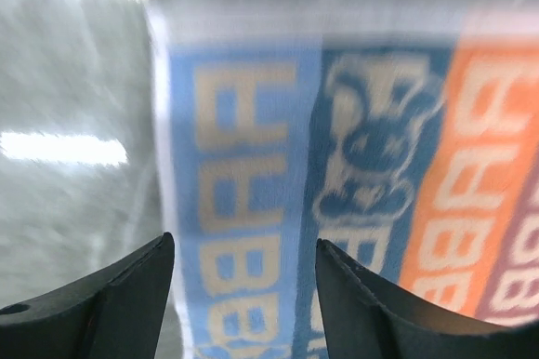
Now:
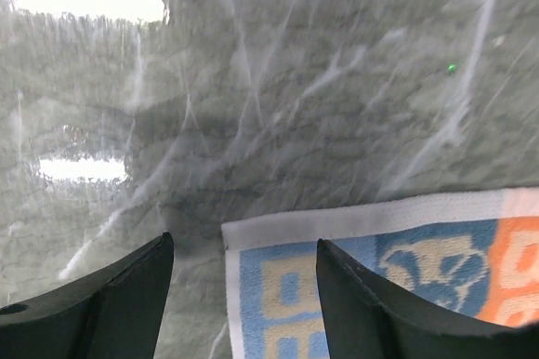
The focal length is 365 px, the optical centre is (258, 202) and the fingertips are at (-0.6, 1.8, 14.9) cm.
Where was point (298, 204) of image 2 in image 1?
out of view
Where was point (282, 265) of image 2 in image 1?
[218, 77]
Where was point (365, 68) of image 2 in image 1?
out of view
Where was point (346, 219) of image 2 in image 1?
[289, 22]
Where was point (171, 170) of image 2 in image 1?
out of view
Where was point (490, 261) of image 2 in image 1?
[445, 94]
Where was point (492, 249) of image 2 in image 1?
[447, 77]
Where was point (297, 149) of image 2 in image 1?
out of view
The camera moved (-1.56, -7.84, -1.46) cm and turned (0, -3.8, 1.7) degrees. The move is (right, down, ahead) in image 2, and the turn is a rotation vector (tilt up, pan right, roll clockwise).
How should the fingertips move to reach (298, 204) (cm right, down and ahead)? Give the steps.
In image 1: out of view, so can't triangulate
Estimated depth ≈ 15.4 cm
Right of the camera = (x − centre x) × depth ÷ focal length = (298 − 258) × 15.4 ÷ 365 = 1.7 cm
Down from the camera = (y − centre y) × depth ÷ focal length = (204 − 202) × 15.4 ÷ 365 = 0.1 cm
From the fingertips = (right, down, depth) − fingertips = (1.7, 0.1, 15.4) − (-0.6, 1.8, 14.9) = (2.3, -1.7, 0.5) cm
Between the fingers? no
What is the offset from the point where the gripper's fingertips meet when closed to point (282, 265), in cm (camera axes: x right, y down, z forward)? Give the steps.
In image 1: (218, 77)
Lens distortion: small
With the camera's turn undone = (218, 77) rotated by (0, 3.8, -1.7) degrees = (239, 79)
Shift in y = 79 − 265 = -186 px
Pixels from centre = 79 − 202 = -123 px
Depth = (focal length × move down − pixels from centre × move ahead) ÷ shift = (365 × (-7.84) − (-123) × (-1.46)) ÷ (-186) = (-2861.6 − 179.58) ÷ (-186) = -3041.18 ÷ (-186) = 16.4 cm
Right of the camera = (x − centre x) × depth ÷ focal length = (282 − 258) × 16.4 ÷ 365 = 1.1 cm
Down from the camera = (y − centre y) × depth ÷ focal length = (265 − 202) × 16.4 ÷ 365 = 2.8 cm
From the fingertips = (right, down, depth) − fingertips = (1.1, 2.8, 16.4) − (-0.6, 1.8, 14.9) = (1.7, 1.0, 1.5) cm
Between the fingers? maybe
